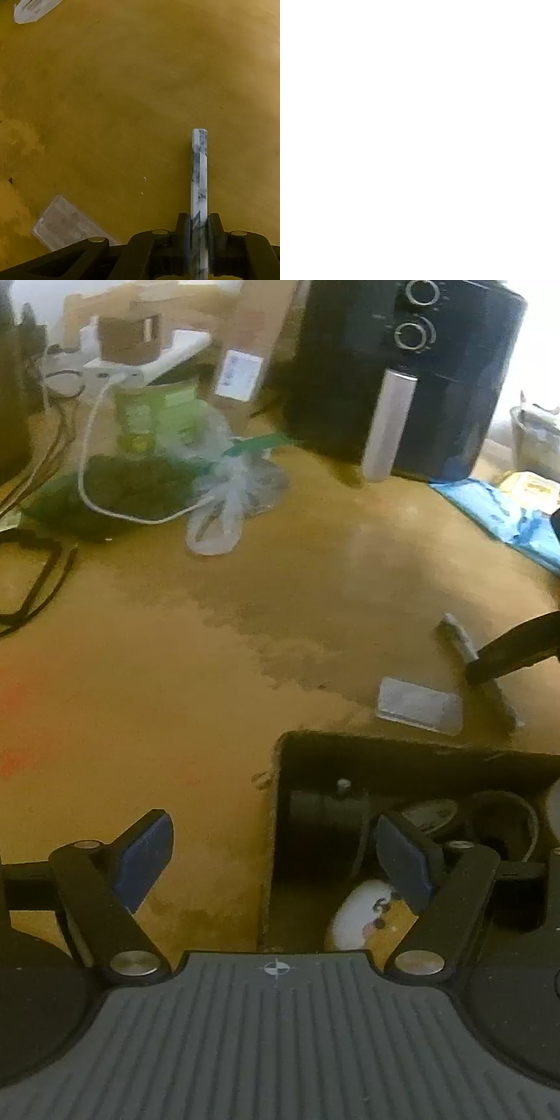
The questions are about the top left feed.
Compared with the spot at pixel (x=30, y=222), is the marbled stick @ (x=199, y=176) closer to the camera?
Yep

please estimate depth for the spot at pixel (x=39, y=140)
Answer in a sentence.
Seen from the camera, the spot at pixel (x=39, y=140) lies at a depth of 21.0 cm.

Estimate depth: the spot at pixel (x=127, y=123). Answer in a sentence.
The distance between the lens and the spot at pixel (x=127, y=123) is 20.3 cm.

